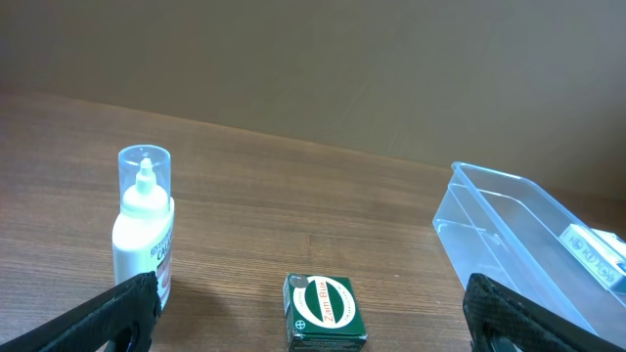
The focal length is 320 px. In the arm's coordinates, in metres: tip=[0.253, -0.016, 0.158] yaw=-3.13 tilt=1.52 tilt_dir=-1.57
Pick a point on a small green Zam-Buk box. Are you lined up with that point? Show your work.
Small green Zam-Buk box: at (323, 314)
Where the gripper would land if it went straight down: below the image
Offset right in the image ≈ 0.044 m
Offset up in the image ≈ 0.104 m
Image right, in the arm's axes = (cos(yaw), sin(yaw)) = (cos(-3.13), sin(-3.13)) = (-1.000, -0.012)
Image up, in the arm's axes = (-sin(yaw), cos(yaw)) = (0.012, -1.000)
Move = offset right * image right + offset up * image up = 0.044 * (-1.000, -0.012) + 0.104 * (0.012, -1.000) = (-0.043, -0.105) m
Goal = tip + move = (0.253, -0.016) + (-0.043, -0.105) = (0.210, -0.121) m
Distance to move = sqrt((-0.043)^2 + (-0.105)^2) = 0.113 m
Lined up (within 0.02 m)? 0.113 >= 0.02, so no
